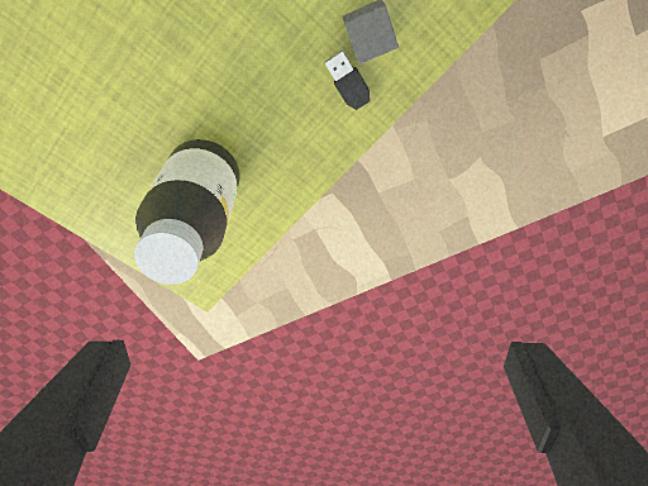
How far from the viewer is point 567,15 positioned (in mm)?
273

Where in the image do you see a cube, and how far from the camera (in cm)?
(371, 31), 25.3 cm

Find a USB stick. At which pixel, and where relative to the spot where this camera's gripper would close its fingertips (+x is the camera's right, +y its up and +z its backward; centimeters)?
[348,81], offset (1.5, 11.7, -16.9)

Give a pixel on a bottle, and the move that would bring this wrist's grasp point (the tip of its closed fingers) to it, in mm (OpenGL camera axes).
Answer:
[186, 211], offset (-67, 40, -133)

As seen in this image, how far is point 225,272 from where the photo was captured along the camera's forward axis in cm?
36.2

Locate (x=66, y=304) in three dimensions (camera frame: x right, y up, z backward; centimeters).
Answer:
(-60.7, -14.5, -116.9)

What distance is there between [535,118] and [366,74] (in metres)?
0.109

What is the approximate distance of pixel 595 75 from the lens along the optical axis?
0.955ft

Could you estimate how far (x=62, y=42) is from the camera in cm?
27.4

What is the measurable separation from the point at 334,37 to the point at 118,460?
158.0cm

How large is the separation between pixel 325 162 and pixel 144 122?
113 mm

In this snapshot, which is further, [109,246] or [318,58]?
[109,246]

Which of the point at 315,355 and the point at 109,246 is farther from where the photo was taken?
the point at 315,355

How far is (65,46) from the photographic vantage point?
0.904 ft

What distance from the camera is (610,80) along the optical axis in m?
0.293

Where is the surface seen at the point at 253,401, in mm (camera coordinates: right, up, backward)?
(-194, -438, -1369)

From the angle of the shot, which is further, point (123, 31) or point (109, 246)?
point (109, 246)

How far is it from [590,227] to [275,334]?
0.763 meters

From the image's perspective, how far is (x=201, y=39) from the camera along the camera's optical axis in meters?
0.275

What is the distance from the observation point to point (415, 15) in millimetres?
270
